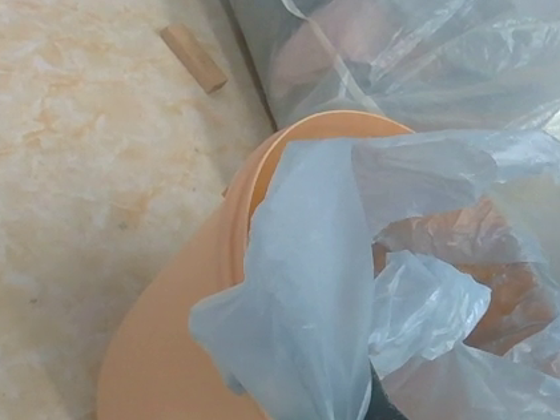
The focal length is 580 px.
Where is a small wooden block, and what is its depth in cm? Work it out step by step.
Position in the image: (176, 35)
Edges: (169, 26), (219, 88)
Apparent span = sqrt((219 - 169)**2 + (88 - 26)**2) = 80 px
Real span ~ 8.0 cm
Distance from the camera = focal length * real span / apparent span = 580 * 8.0 / 80 = 58.0 cm
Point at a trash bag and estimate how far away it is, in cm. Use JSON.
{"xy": [446, 52], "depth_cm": 49.3}
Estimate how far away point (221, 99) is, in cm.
61.8
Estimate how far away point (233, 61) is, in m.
0.65
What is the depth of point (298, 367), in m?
0.10
